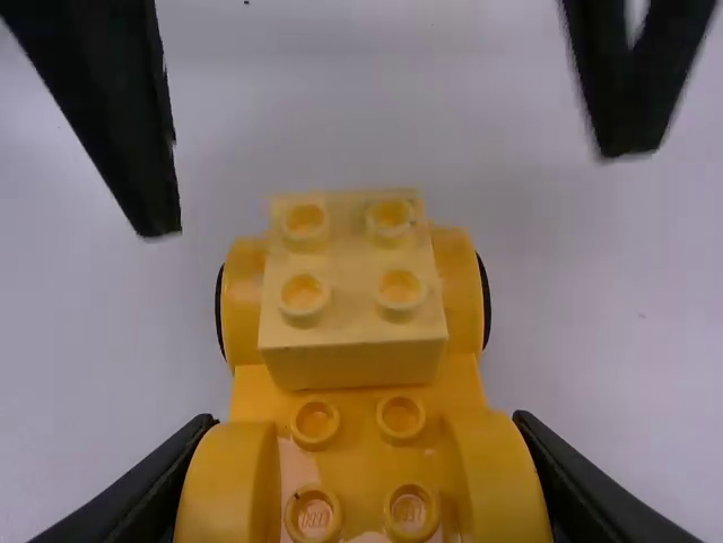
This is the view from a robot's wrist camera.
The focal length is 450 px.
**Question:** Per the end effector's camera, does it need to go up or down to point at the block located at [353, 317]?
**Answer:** up

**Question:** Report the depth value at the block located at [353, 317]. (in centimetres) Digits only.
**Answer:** 8.0

